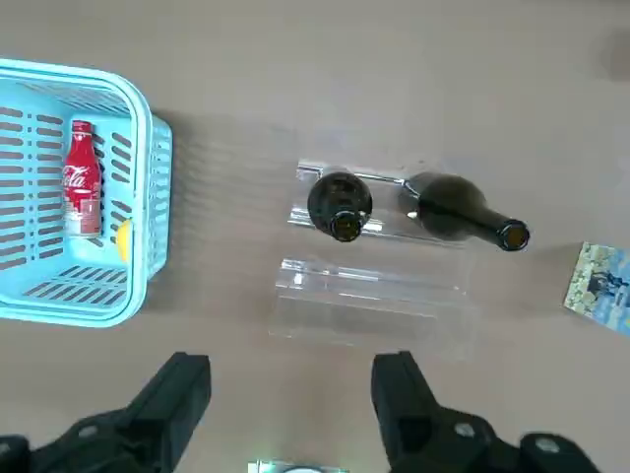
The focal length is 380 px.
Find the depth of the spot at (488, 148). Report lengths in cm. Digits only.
63.4
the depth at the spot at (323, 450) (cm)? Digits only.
73.7
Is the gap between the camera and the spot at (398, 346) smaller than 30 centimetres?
No.
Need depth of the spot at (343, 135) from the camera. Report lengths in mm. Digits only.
630
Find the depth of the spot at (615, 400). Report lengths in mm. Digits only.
719
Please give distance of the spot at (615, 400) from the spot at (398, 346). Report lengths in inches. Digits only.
17.1
